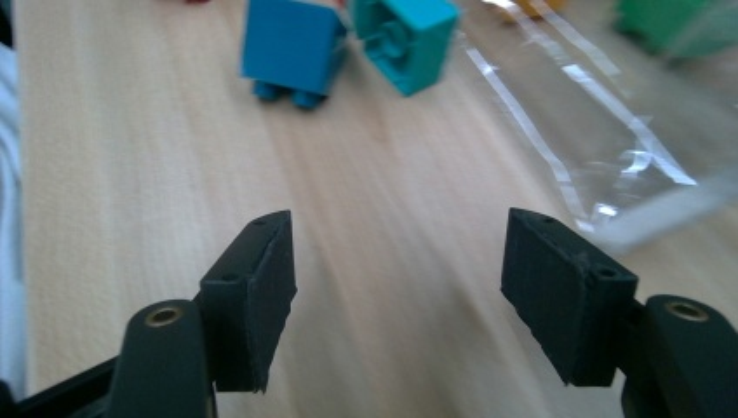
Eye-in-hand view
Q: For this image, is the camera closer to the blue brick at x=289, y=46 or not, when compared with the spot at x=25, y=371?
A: No
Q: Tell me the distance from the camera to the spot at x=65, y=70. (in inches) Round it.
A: 6 in
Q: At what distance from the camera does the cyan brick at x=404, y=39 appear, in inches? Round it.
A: 5 in
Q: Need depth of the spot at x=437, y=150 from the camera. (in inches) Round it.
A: 6 in
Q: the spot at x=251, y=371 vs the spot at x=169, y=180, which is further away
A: The spot at x=169, y=180
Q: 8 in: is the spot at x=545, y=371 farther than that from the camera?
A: No
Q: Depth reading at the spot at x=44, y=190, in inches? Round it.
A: 5 in
